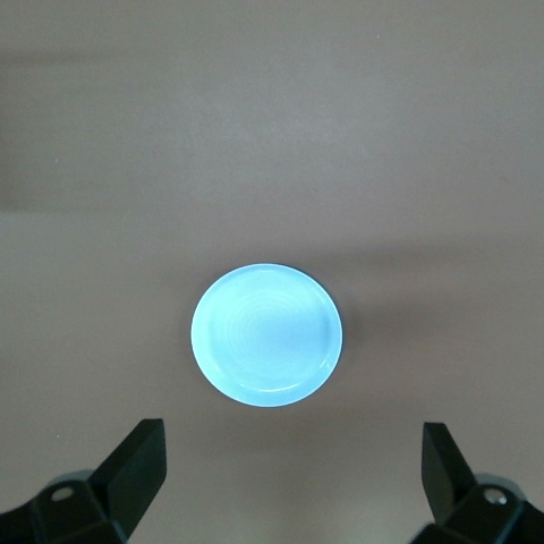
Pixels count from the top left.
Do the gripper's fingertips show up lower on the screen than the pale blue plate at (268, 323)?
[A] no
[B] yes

[B]

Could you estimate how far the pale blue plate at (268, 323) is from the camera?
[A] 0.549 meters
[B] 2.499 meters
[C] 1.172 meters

[A]

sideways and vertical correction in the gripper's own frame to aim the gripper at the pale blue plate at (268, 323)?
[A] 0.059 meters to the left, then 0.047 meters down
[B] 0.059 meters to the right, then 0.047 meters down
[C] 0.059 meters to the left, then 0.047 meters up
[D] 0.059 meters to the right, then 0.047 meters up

[A]

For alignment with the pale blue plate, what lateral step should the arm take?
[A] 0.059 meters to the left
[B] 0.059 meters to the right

[A]

